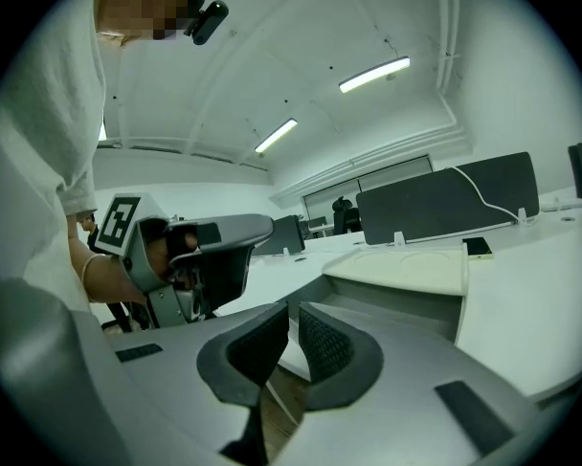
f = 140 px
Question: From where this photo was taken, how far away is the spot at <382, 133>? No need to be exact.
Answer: 94 in.

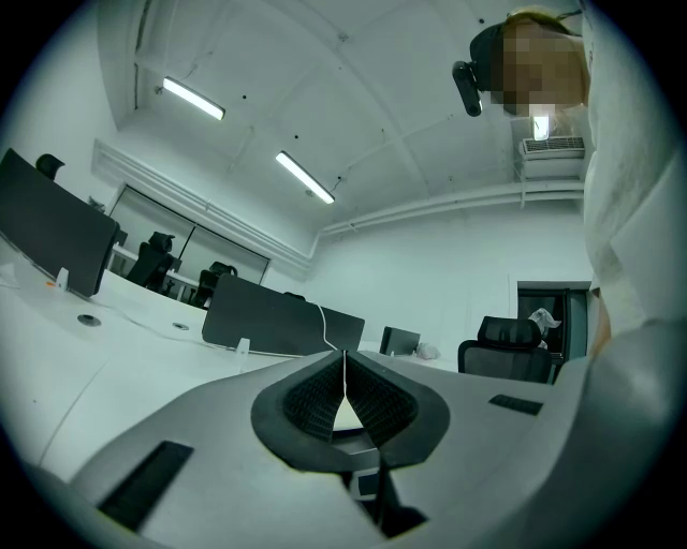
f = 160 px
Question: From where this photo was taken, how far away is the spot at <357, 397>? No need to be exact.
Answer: 3 in.

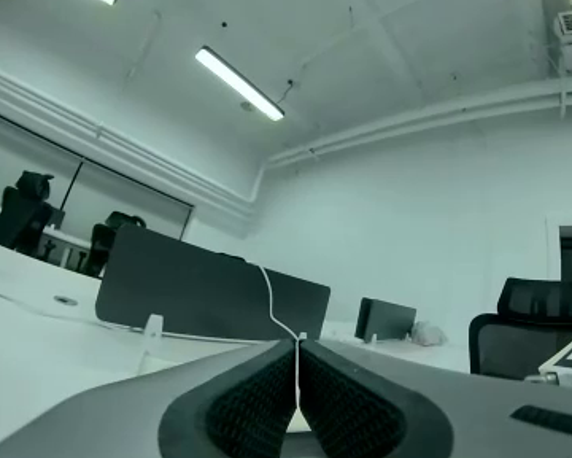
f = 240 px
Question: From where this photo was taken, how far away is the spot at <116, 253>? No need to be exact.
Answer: 19 in.

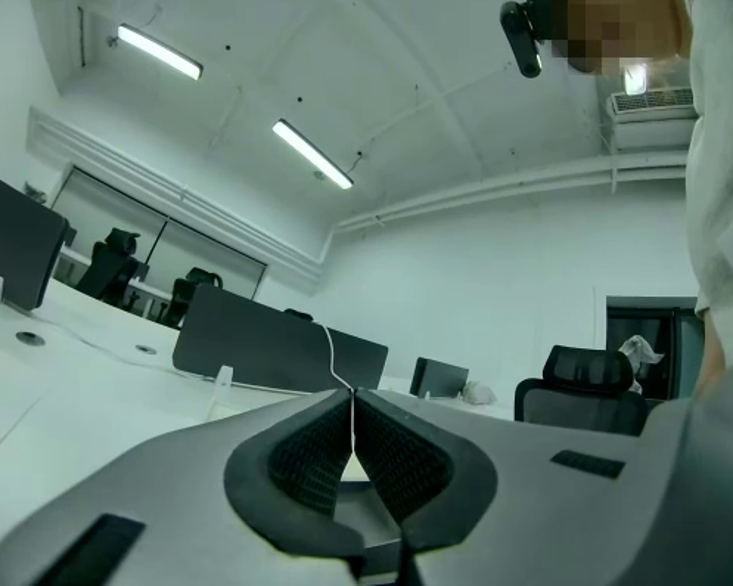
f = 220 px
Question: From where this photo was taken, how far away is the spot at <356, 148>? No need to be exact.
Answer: 106 in.

